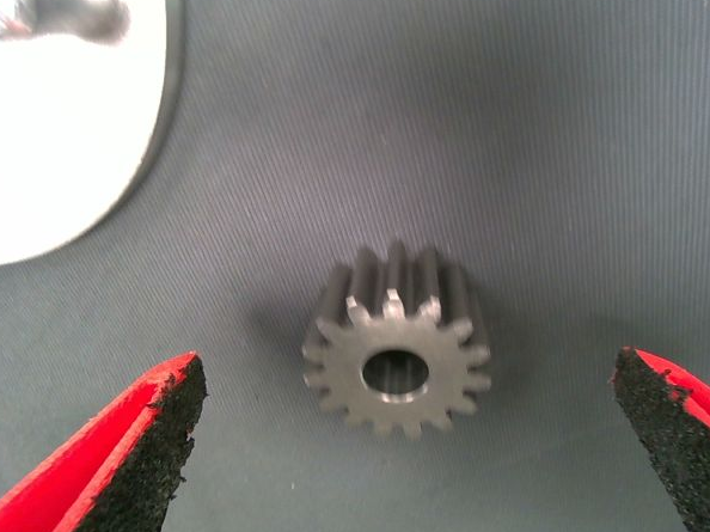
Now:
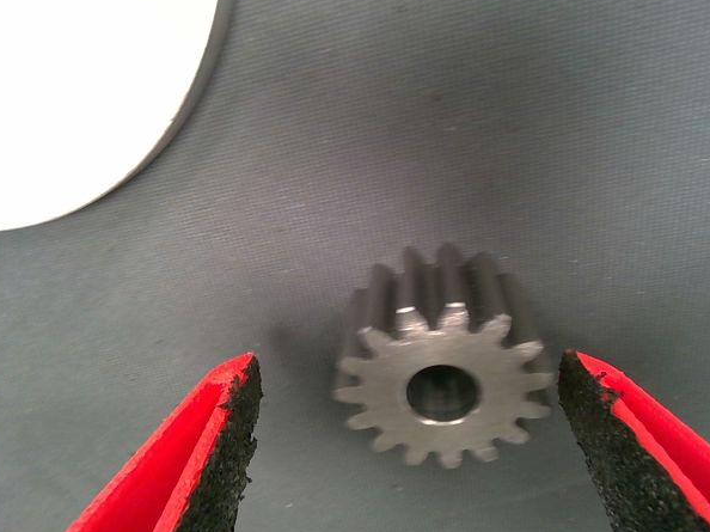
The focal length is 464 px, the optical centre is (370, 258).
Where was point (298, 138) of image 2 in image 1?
[253, 161]
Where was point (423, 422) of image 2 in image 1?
[383, 400]
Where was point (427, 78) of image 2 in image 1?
[356, 99]
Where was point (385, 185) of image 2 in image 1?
[334, 195]
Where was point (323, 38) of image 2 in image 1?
[262, 75]
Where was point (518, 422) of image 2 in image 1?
[468, 394]
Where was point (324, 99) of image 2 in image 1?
[271, 126]
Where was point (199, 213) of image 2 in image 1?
[177, 233]
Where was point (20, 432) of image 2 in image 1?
[50, 435]
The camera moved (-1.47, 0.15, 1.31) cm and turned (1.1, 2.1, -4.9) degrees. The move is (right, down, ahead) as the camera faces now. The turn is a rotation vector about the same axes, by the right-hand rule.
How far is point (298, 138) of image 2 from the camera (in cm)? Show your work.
In image 1: (253, 161)
Lens distortion: small
With the camera's turn undone = (253, 161) rotated by (-1.1, -2.1, 4.9) degrees = (244, 159)
Shift in x = 244 - 298 = -54 px
Pixels from centre = 244 - 370 = -126 px
Depth = (focal length * move right - pixels from centre * move ahead) / shift = (464 * (-1.47) - (-126) * 1.31) / (-54) = (-682.08 - (-165.06)) / (-54) = -517.02 / (-54) = 9.6 cm
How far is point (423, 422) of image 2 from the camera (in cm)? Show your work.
In image 1: (383, 400)
Lens distortion: small
With the camera's turn undone = (383, 400) rotated by (-1.1, -2.1, 4.9) degrees = (353, 410)
Shift in x = 353 - 423 = -70 px
Pixels from centre = 353 - 370 = -17 px
Depth = (focal length * move right - pixels from centre * move ahead) / shift = (464 * (-1.47) - (-17) * 1.31) / (-70) = (-682.08 - (-22.27)) / (-70) = -659.81 / (-70) = 9.4 cm
